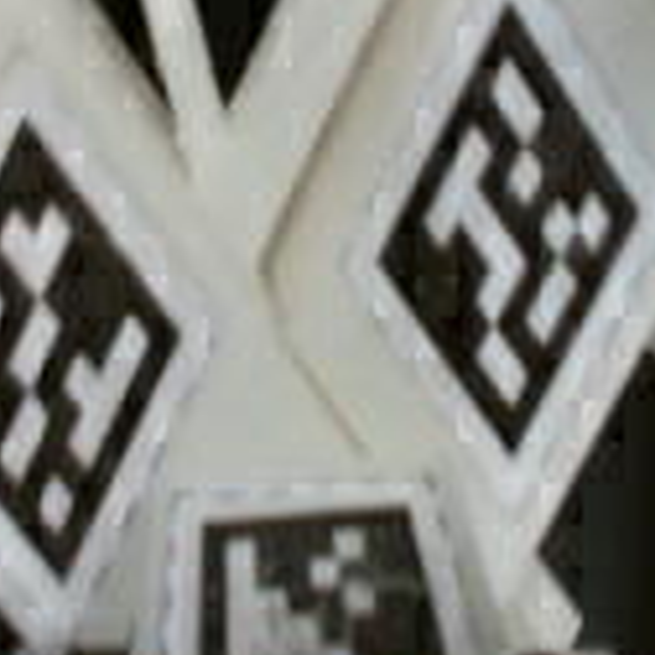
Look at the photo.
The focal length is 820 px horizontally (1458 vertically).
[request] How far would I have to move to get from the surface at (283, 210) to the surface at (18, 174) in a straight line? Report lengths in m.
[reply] 0.029 meters
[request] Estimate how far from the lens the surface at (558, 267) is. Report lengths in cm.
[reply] 9.0 centimeters
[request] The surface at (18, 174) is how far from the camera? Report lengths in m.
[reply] 0.080 meters
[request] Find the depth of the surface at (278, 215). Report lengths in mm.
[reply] 93 millimeters
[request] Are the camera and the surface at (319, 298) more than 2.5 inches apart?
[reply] yes
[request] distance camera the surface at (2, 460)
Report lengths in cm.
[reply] 8.4 centimeters
